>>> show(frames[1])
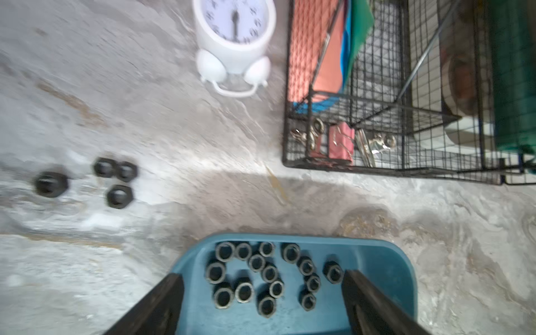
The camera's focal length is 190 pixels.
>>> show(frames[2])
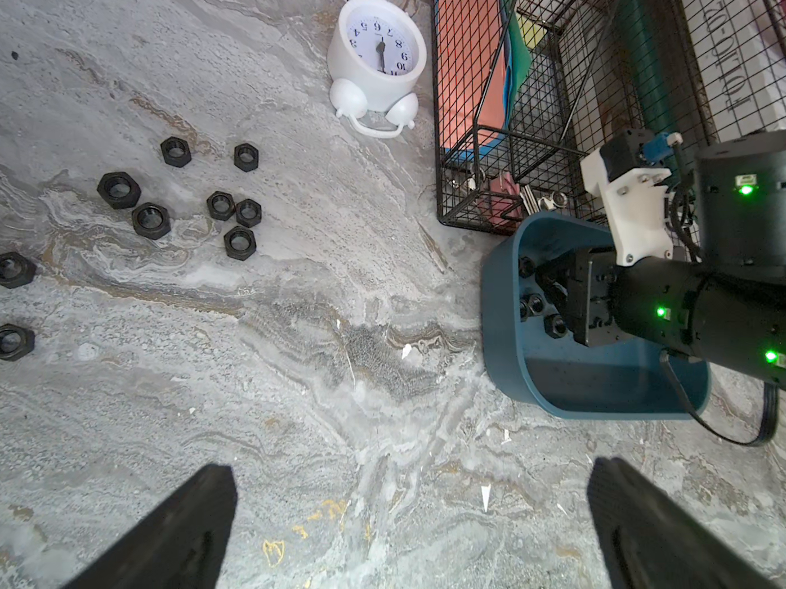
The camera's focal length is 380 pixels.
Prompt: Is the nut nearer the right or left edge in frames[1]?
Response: Left

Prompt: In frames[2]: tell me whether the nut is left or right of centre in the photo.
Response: Left

